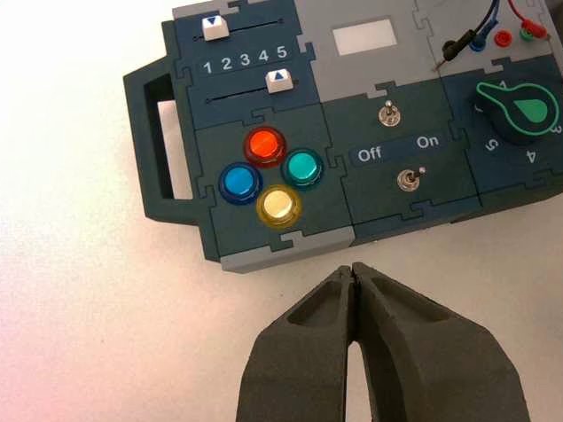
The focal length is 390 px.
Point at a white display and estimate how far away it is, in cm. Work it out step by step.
Position in the image: (364, 37)
Edge pixels: (335, 43), (394, 31)
Apparent span = sqrt((394 - 335)^2 + (43 - 31)^2) = 60 px
Actual span: about 4.9 cm
Depth = focal length * actual span / apparent span = 390 * 4.9 / 60 = 31.9 cm
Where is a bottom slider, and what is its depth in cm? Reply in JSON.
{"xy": [280, 80], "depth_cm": 28.5}
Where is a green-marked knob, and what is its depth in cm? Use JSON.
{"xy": [519, 108], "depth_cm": 28.1}
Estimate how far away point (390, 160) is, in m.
0.291
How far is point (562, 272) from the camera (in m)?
0.367
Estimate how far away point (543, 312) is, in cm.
36.0
